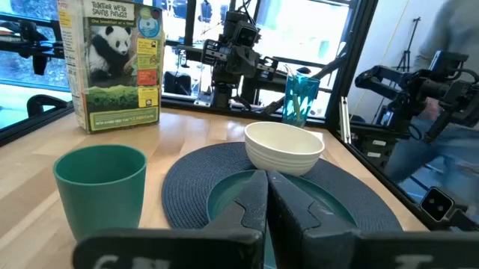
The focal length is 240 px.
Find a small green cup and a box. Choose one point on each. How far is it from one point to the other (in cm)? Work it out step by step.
Small green cup: at (100, 171), depth ≈ 27.0 cm
Box: at (112, 29), depth ≈ 46.2 cm
Gap across the image ≈ 26.2 cm
Depth gap = 46.2 - 27.0 = 19.2 cm
Total distance = √(gap across the image² + depth gap²) = √(26.2² + 19.2²) = 32.5 cm
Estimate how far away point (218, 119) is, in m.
0.714
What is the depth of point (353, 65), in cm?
71.6
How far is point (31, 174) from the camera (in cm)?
35.9
